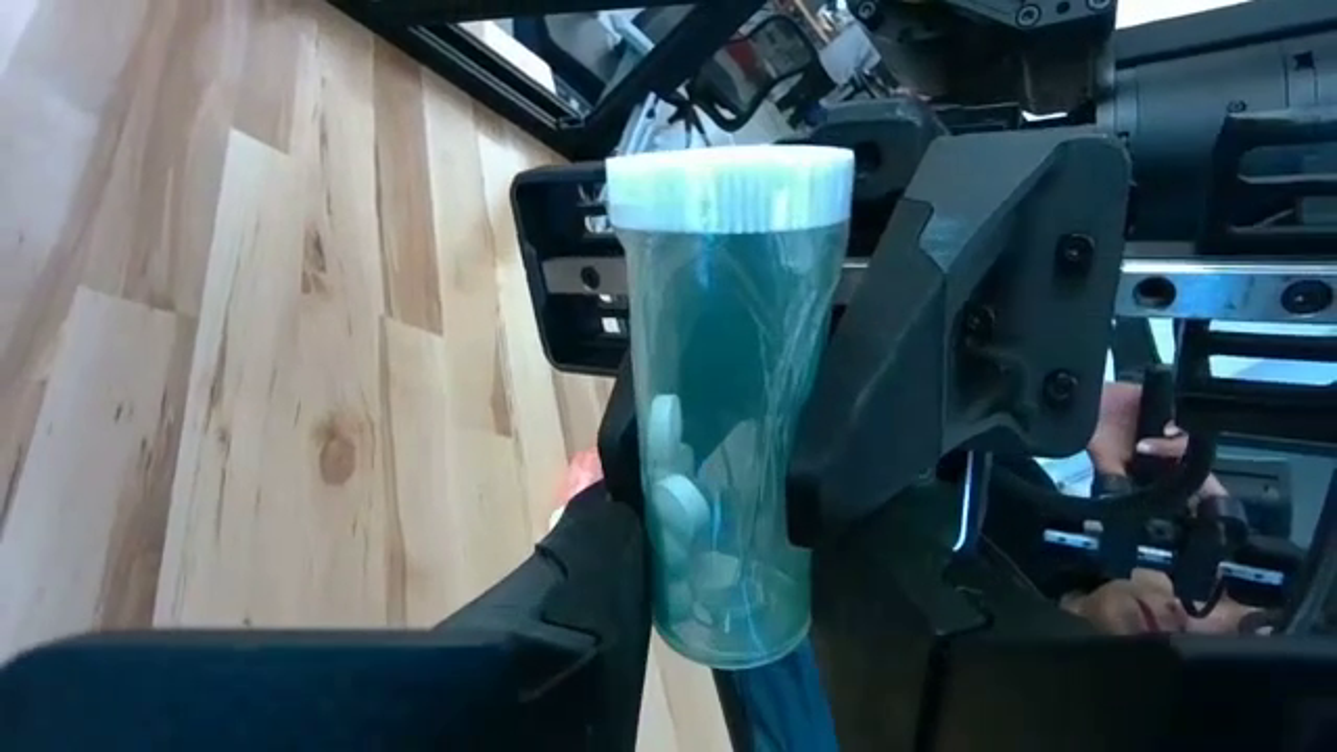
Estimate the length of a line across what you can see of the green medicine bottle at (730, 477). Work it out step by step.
Physical size ~ 6.6 cm
Edges: (730, 147), (730, 669)
Size in the image = 669 - 147 = 522 px
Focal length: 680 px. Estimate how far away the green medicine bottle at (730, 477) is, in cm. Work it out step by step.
Depth = focal length * physical size / size in the image = 680 * 6.6 / 522 = 8.6 cm
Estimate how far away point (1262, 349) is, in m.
0.142
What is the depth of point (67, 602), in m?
0.225
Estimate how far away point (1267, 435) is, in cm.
14.3
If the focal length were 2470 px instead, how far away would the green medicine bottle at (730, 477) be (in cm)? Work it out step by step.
Depth = focal length * physical size / size in the image = 2470 * 6.6 / 522 = 31.2 cm
